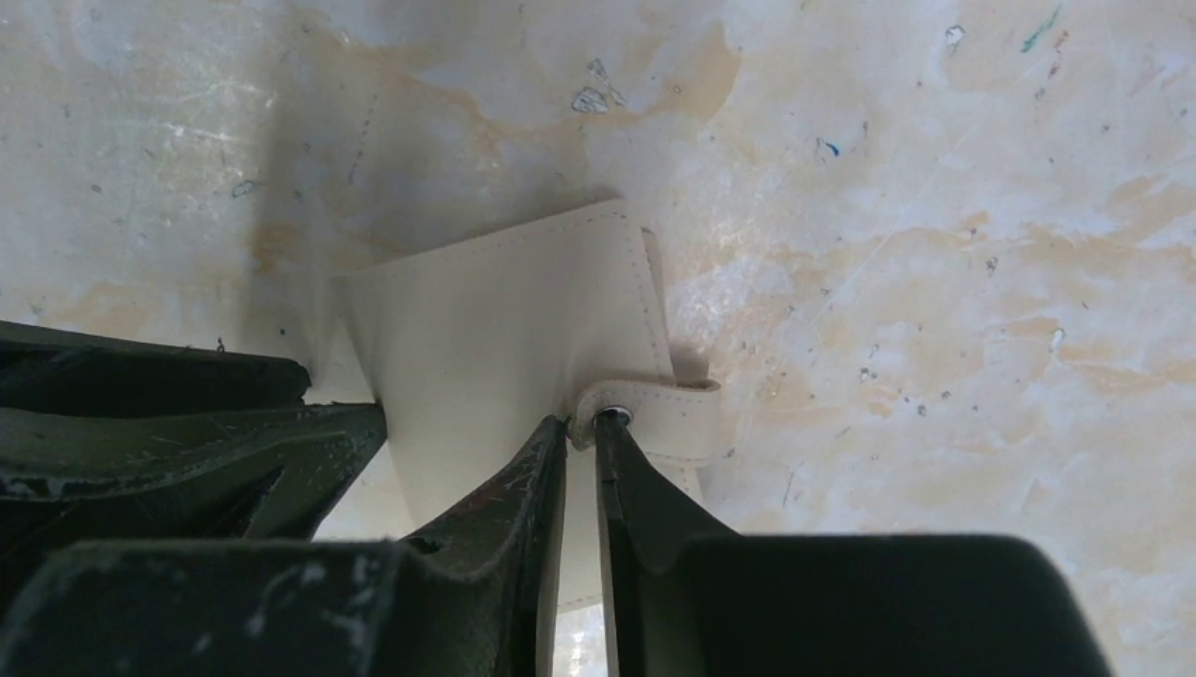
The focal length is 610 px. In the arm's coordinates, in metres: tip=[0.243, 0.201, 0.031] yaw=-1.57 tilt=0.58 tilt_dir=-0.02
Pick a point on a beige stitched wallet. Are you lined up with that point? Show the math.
Beige stitched wallet: pixel (508, 332)
Where the gripper would land: (582, 395)
Gap right in the image ≈ -0.020 m
Gap up in the image ≈ 0.018 m
Image right, in the arm's axes = (cos(yaw), sin(yaw)) = (cos(-1.57), sin(-1.57)) = (0.001, -1.000)
Image up, in the arm's axes = (-sin(yaw), cos(yaw)) = (1.000, 0.001)
Move = gap right * image right + gap up * image up = -0.020 * (0.001, -1.000) + 0.018 * (1.000, 0.001) = (0.018, 0.020) m
Goal = tip + move = (0.243, 0.201) + (0.018, 0.020) = (0.261, 0.221) m
Length of the move = sqrt(0.018^2 + 0.020^2) = 0.027 m
Lined up (within 0.02 m)? 0.027 >= 0.02, so no
